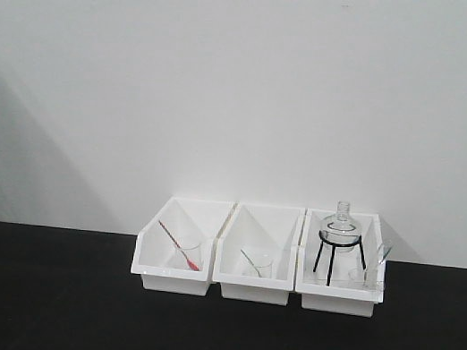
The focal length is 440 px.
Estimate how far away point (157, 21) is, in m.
0.891
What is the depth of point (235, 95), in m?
0.914
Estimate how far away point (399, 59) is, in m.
0.831
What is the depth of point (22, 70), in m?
0.984
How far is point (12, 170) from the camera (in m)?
1.102
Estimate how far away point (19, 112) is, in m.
1.031
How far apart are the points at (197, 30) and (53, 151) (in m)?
0.468
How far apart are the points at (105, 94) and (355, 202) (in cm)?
60.1
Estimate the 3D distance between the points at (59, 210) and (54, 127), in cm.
21.7
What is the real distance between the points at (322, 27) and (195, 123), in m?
0.326
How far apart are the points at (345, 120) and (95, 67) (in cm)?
55.0
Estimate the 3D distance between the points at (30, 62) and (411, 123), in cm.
82.7
